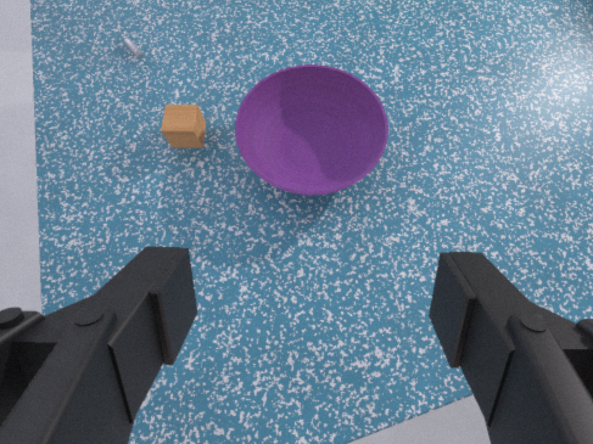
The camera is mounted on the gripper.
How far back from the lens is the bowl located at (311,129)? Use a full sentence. Looking through the camera, the bowl located at (311,129) is about 39.1 cm away.
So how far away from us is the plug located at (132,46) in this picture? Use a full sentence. The range from the camera to the plug located at (132,46) is 43.3 cm.
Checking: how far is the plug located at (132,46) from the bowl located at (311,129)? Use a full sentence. The segment joining the plug located at (132,46) and the bowl located at (311,129) has a length of 24.1 cm.
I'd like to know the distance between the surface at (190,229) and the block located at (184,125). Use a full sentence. The block located at (184,125) lies at a distance from the surface at (190,229) of about 10.4 cm.
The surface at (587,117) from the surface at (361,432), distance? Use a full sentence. A straight line from the surface at (587,117) to the surface at (361,432) would be 41.9 cm long.
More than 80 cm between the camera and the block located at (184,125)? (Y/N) N
